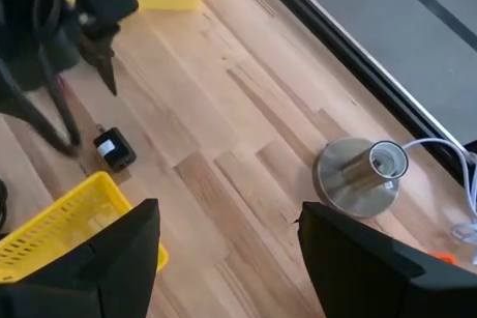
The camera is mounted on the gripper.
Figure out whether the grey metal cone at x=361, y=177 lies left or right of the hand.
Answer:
right
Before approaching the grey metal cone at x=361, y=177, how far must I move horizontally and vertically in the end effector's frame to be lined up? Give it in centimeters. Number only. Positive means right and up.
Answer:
[16.5, -9.7]
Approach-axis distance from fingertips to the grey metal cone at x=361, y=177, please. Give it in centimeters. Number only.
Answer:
23.9
